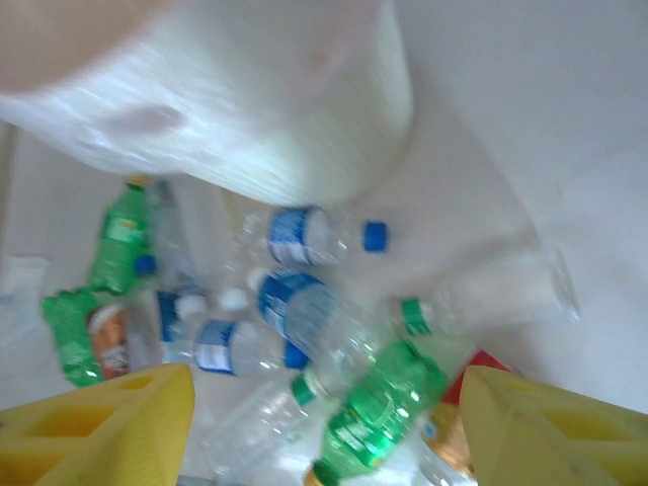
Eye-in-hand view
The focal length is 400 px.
Comparing the spot at (47, 237) and the spot at (342, 472), the more distant object is the spot at (47, 237).
The estimated depth of the spot at (543, 328) from the camera is 0.339 metres.
Going straight from the spot at (550, 380) to the spot at (342, 472) covers 0.193 metres.
In camera coordinates, the spot at (636, 170) has a depth of 0.332 metres.
From where the picture was taken, the spot at (550, 380) is about 0.330 metres away.
Going straight from the spot at (543, 328) to the spot at (47, 237) covers 0.693 metres.
In this image, the depth of the spot at (383, 343) is roughly 0.357 metres.
